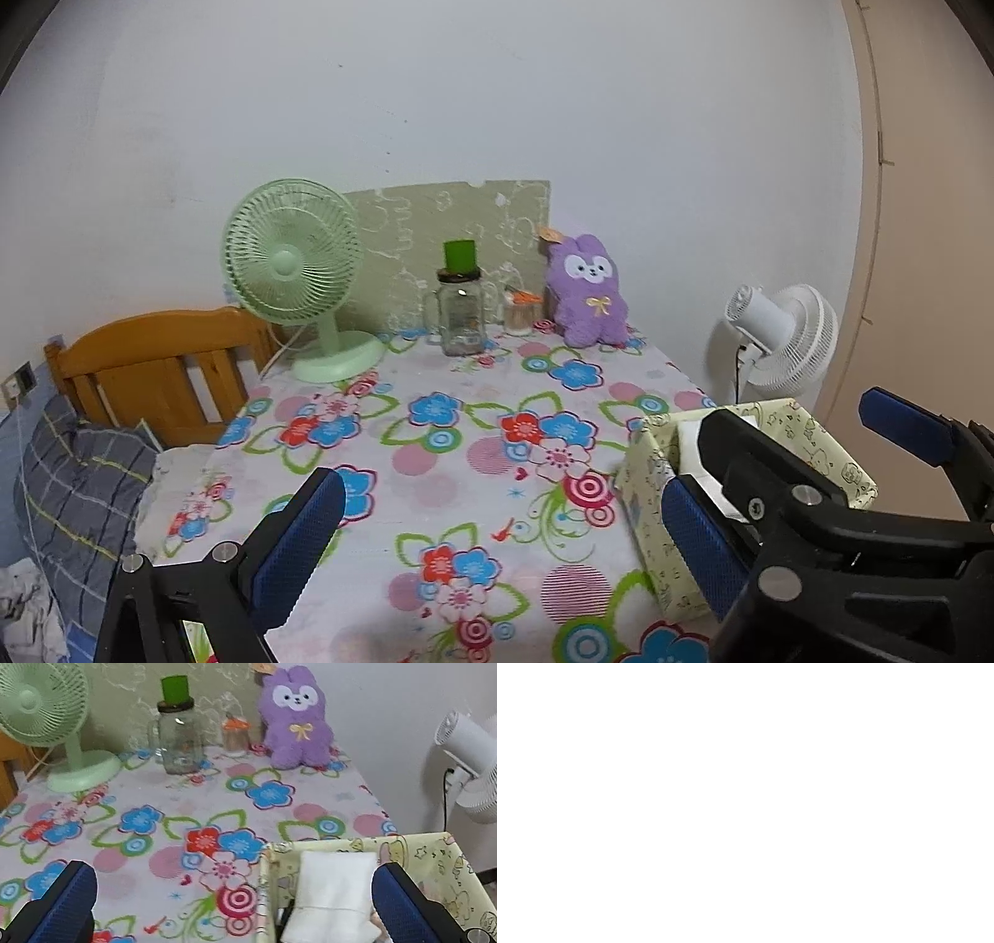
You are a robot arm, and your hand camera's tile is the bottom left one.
[INFO] the purple plush toy at pixel (296,719) breadth: 12.8 centimetres
[INFO] the tabletop at pixel (148,832)-the folded white cloth at pixel (332,900) closer to camera: the folded white cloth
